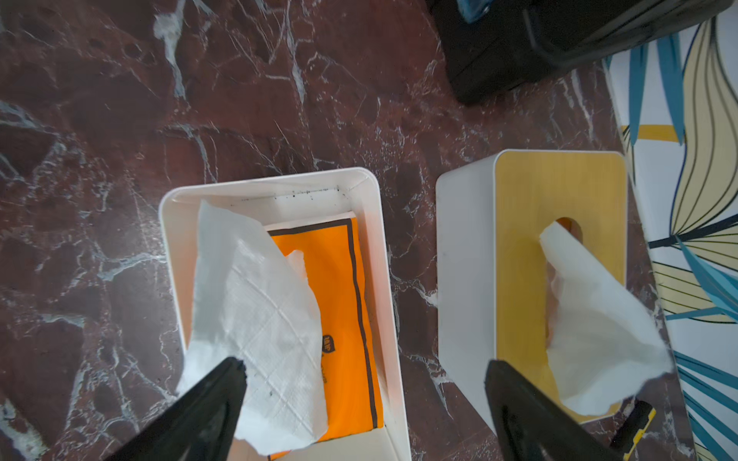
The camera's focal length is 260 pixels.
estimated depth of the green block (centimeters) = not in this picture
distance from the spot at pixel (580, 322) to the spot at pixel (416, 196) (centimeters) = 16
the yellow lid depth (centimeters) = 20
